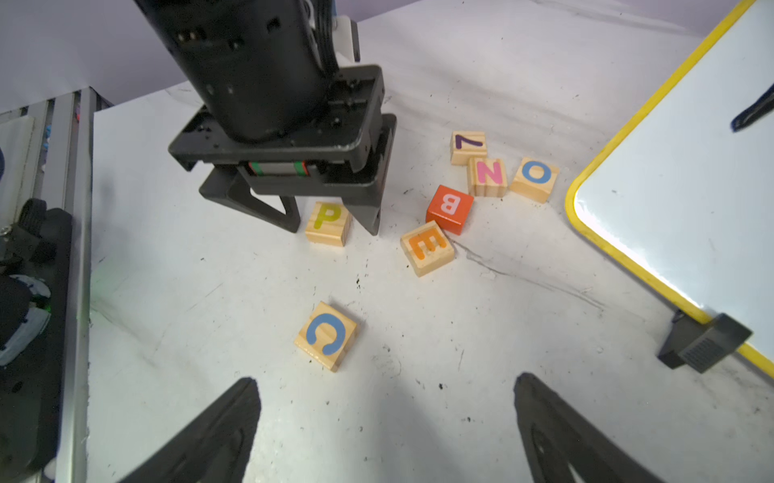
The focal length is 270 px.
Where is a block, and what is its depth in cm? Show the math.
Pixel: (329, 333)
Edges: (307, 322), (348, 350)
Apparent size = sqrt((348 - 307)**2 + (350 - 322)**2) = 50 px
Real size ~ 3.1 cm
Depth = focal length * real size / apparent size = 270 * 3.1 / 50 = 16.7 cm
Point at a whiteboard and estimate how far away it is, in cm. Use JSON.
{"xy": [675, 198], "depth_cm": 16.7}
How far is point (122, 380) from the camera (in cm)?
17.6
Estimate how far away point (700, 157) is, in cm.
16.2
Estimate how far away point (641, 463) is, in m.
0.144
